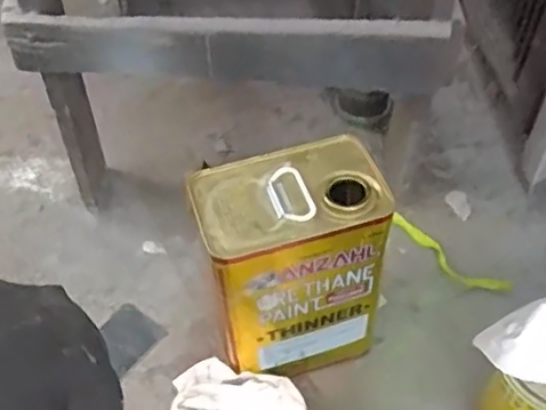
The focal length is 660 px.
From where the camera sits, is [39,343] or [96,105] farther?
[96,105]

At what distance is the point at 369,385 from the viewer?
2.479 ft

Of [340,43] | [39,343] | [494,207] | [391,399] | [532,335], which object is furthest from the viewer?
[494,207]

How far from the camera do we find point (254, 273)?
57.2 centimetres

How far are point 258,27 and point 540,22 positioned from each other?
397 millimetres

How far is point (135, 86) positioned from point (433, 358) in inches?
24.91

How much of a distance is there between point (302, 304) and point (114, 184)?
1.540 ft

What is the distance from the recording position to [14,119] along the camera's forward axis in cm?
113.9

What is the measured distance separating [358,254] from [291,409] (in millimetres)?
191

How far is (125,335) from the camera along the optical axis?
79.2cm

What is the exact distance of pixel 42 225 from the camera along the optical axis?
936 mm

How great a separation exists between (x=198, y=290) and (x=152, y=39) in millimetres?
312

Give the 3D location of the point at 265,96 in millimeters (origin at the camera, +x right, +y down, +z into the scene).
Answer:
(-12, -177, 1083)

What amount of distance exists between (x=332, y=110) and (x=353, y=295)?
0.485m

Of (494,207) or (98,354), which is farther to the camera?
(494,207)

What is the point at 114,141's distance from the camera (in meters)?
1.078

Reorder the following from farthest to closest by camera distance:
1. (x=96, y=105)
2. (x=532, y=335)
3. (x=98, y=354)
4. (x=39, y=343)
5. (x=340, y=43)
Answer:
(x=96, y=105)
(x=340, y=43)
(x=532, y=335)
(x=98, y=354)
(x=39, y=343)

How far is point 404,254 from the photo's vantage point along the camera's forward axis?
0.870 m

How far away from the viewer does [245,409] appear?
67.0 centimetres

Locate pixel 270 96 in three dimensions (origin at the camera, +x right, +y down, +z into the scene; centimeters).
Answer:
(-0.5, -17.7, 108.5)

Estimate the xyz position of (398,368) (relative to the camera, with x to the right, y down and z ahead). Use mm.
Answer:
(145, 189, 757)

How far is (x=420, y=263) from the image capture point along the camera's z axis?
844 mm
